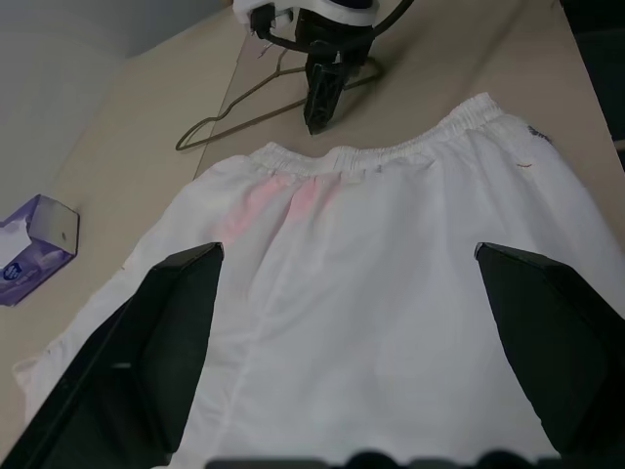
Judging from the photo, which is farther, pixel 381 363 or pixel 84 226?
pixel 84 226

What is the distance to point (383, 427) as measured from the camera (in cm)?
19.6

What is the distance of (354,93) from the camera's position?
0.375 m

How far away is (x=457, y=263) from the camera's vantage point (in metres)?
0.221

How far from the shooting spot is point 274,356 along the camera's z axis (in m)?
0.245

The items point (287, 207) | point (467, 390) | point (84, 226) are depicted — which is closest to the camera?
point (467, 390)

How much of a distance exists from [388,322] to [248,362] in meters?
0.096

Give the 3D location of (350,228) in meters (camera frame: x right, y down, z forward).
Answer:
(0.026, -0.007, 0.267)

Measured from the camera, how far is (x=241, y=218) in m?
0.342

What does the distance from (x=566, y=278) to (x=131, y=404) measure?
8.3 centimetres

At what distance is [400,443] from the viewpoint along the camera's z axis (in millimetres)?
189

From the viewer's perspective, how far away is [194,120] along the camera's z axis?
1.727 feet

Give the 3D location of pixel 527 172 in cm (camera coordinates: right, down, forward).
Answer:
(12.6, -3.9, 22.3)

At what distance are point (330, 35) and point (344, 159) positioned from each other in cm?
10.3

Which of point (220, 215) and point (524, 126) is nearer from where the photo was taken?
point (524, 126)

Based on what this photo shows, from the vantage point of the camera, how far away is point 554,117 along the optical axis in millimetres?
252

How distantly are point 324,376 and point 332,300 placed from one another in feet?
0.154

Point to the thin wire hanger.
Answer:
(245, 106)
